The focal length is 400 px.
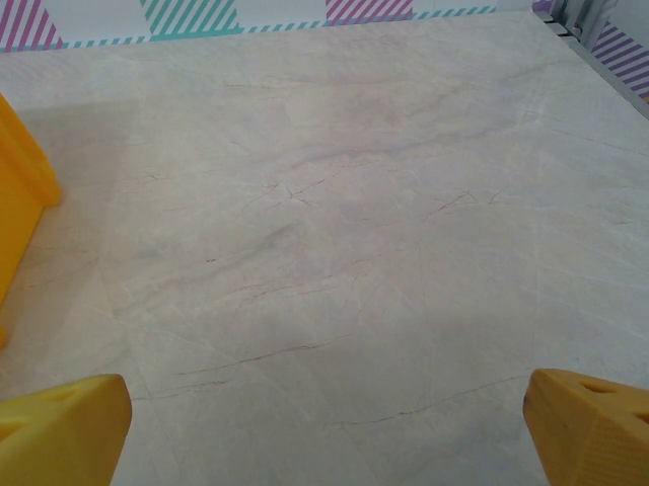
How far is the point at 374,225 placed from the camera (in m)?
0.211

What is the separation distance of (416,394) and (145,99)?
0.914 ft

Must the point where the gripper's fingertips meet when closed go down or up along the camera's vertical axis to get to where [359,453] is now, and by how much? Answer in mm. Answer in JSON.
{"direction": "down", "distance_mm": 40}

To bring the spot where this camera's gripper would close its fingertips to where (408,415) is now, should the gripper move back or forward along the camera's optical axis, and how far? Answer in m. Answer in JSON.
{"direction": "forward", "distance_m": 0.057}

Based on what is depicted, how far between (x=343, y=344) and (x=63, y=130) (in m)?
0.251

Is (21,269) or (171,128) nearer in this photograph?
(21,269)

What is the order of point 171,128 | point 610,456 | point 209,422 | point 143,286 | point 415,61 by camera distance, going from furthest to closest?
point 415,61, point 171,128, point 143,286, point 209,422, point 610,456

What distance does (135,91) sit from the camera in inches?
12.09

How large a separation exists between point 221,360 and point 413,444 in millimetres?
82

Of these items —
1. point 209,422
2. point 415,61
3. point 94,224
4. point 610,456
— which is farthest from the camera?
point 415,61

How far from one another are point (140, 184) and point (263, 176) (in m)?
0.074

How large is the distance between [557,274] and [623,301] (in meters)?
0.028

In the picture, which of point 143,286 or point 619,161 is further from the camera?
point 619,161

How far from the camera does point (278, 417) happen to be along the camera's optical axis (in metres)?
0.151

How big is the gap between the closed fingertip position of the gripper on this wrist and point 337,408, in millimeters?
66

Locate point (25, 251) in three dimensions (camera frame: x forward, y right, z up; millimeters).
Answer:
(207, -154, -4)

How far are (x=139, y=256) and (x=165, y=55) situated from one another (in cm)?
22.5

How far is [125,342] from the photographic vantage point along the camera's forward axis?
17.3 cm

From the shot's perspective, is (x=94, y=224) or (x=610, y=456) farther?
(x=94, y=224)

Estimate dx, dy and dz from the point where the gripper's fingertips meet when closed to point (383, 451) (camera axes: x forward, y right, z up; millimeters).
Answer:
(50, 22, -39)

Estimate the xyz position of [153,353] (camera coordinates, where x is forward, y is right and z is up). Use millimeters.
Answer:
(169, -71, -47)

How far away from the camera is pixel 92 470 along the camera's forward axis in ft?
0.262

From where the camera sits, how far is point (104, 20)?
37.8cm

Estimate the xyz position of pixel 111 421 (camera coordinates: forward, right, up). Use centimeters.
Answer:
(8.6, -4.6, -3.9)

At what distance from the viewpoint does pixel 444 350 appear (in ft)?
0.542

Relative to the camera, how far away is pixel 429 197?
222 mm

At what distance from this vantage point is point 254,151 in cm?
25.4
